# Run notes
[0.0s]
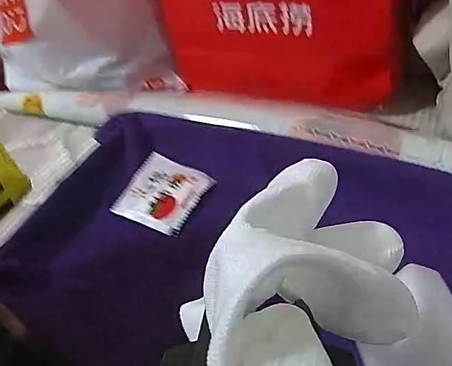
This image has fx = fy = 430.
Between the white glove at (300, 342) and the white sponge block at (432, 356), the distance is 4.8 inches.
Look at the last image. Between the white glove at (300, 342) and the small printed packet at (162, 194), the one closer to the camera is the white glove.
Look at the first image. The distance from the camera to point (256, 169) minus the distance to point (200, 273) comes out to 1.9 inches.
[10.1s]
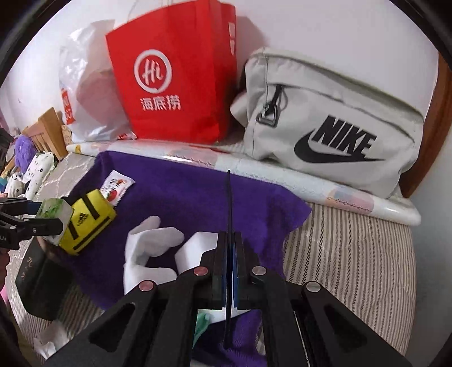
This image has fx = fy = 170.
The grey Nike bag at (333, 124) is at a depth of 7.3 inches.
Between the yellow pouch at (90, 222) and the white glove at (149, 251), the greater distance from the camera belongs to the yellow pouch.
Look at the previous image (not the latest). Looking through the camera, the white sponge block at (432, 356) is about 6.3 inches away.
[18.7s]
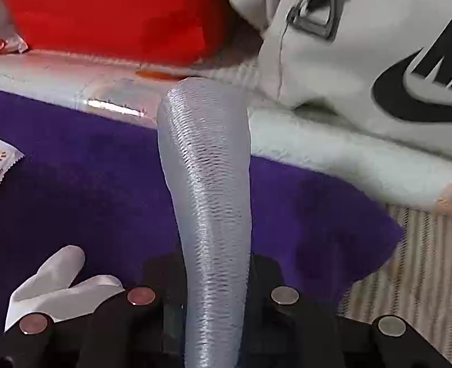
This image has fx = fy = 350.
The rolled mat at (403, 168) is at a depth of 7.7 inches.
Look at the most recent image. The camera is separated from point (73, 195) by 8.7 inches.
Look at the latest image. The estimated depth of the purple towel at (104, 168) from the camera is 8.8 inches.
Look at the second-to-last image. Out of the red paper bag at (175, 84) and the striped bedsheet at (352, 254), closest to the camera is the striped bedsheet.
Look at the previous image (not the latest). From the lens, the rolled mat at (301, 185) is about 8.6 inches away.
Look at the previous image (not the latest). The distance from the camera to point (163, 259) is 7.0 inches.
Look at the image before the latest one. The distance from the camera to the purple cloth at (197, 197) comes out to 9.2 inches.
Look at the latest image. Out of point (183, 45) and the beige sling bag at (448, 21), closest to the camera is the beige sling bag at (448, 21).
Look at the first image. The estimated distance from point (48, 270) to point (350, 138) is 9.7 inches.
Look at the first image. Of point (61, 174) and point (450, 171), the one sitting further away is point (61, 174).
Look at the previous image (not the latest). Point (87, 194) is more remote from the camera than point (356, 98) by 1.7 inches.
